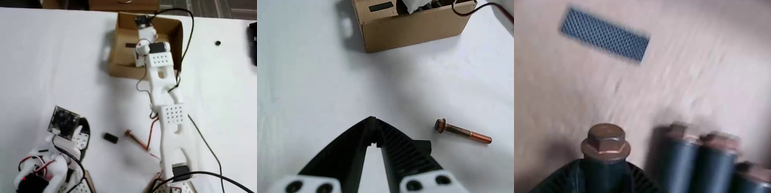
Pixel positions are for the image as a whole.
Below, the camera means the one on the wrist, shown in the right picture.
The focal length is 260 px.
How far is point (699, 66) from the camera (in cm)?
14.9
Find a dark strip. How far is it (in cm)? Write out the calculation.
Location: (603, 33)
Endpoints: (562, 19), (645, 52)
Size in pixels = sqrt((645 - 562)**2 + (52 - 19)**2) = 89 px
Real size ~ 5.0 cm
Depth = focal length * real size / size in pixels = 260 * 5.0 / 89 = 14.6 cm
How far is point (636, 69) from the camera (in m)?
0.15
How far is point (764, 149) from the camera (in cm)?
14.9
